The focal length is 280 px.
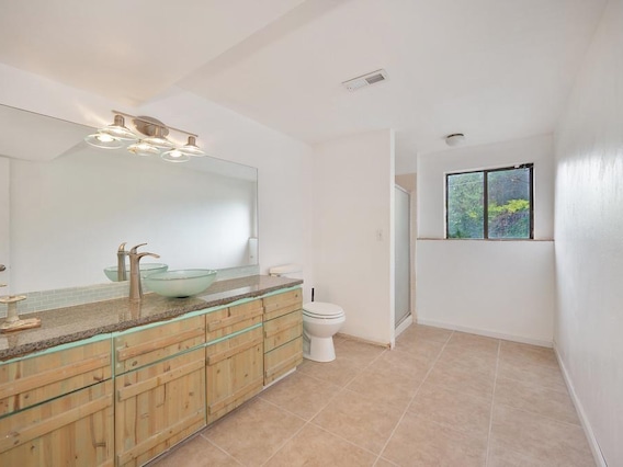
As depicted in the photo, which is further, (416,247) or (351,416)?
(416,247)

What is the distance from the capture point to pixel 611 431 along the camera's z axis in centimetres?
143

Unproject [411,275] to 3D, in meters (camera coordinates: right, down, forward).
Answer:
(1.41, 0.59, 4.02)

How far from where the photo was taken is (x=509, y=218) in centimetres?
359

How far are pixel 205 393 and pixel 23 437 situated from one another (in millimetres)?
830

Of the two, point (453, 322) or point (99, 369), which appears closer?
point (99, 369)

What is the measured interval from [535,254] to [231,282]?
3.32m

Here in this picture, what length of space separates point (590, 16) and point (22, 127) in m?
3.10

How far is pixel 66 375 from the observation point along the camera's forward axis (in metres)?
1.20

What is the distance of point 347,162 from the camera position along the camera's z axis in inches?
132

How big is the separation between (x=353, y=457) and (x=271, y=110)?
105 inches

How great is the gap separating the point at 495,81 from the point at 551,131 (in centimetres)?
166

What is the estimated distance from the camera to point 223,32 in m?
1.34

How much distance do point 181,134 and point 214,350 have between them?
1633 millimetres

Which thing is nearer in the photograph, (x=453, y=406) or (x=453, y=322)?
(x=453, y=406)

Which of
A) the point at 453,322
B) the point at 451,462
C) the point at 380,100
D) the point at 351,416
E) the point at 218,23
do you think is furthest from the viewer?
the point at 453,322

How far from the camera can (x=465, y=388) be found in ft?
7.69

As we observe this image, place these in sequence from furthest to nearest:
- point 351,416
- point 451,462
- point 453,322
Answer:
1. point 453,322
2. point 351,416
3. point 451,462

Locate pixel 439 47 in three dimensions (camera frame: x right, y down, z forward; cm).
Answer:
(77, -112, 172)

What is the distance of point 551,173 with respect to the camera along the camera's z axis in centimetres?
327

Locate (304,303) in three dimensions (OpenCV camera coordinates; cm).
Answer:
(-9, 83, 336)

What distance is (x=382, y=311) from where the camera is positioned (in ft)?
10.3

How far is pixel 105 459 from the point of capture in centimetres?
131
